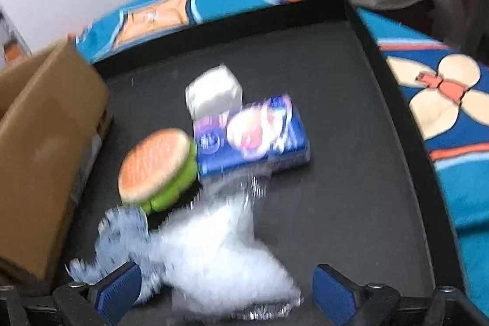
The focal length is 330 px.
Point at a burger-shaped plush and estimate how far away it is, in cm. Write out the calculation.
Position in the image: (159, 169)
Edge pixels: (129, 203), (188, 136)
Apparent span = sqrt((188 - 129)**2 + (203 - 136)**2) = 89 px
Real span ~ 5.8 cm
Depth = focal length * real span / apparent span = 330 * 5.8 / 89 = 21.5 cm
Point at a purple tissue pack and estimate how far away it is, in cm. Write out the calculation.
Position in the image: (266, 133)
Edge pixels: (197, 155), (303, 126)
Apparent span = sqrt((303 - 197)**2 + (155 - 126)**2) = 110 px
Real span ~ 7.1 cm
Depth = focal length * real span / apparent span = 330 * 7.1 / 110 = 21.3 cm
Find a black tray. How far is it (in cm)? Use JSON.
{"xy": [366, 210], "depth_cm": 17.8}
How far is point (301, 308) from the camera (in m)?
0.157
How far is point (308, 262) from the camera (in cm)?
17.1
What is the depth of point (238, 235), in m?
0.159
